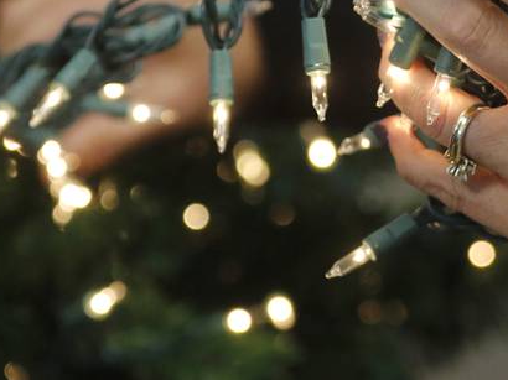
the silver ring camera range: 15.7 inches.
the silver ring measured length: 0.8 inches.
